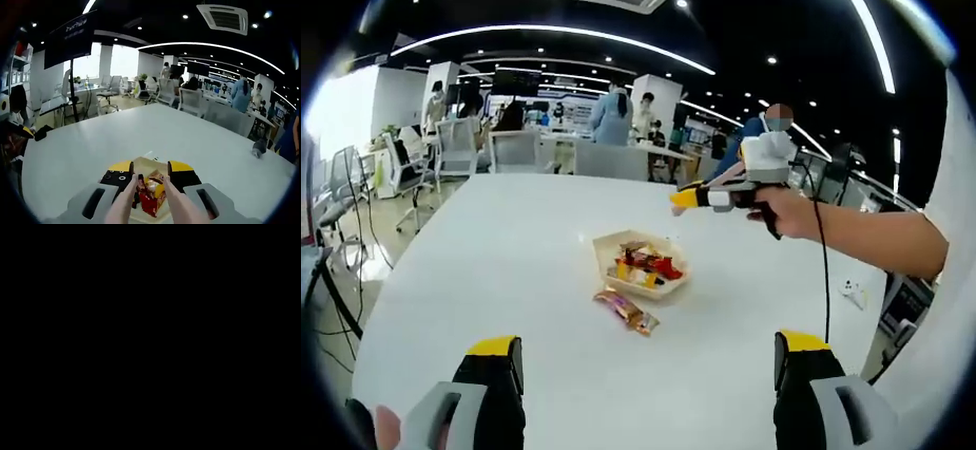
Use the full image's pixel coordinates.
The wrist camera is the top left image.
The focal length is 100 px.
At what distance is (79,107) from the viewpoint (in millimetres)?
2684

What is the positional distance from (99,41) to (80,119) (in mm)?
3849

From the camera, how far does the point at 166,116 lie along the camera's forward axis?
73.1 centimetres

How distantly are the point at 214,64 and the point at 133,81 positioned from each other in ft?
16.583

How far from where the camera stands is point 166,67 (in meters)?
3.935

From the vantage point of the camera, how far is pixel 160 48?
479.7cm

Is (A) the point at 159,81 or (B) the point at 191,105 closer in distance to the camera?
(B) the point at 191,105

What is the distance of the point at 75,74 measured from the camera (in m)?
3.063

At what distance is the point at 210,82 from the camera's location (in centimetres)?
544.9

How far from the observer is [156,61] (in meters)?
5.869

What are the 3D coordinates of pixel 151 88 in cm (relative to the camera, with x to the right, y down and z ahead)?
(0.8, -89.9, 322.7)

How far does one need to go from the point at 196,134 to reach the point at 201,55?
5.725 meters

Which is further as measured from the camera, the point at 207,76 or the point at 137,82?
the point at 137,82

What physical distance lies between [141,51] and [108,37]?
2.439 metres

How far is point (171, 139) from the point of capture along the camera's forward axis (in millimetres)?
470

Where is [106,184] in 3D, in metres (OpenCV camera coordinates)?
(-0.033, 0.050, 0.054)

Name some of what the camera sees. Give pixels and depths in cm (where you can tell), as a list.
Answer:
- red bar (148, 201)
- container (148, 163): 29.2 cm

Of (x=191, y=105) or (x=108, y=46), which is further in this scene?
(x=108, y=46)
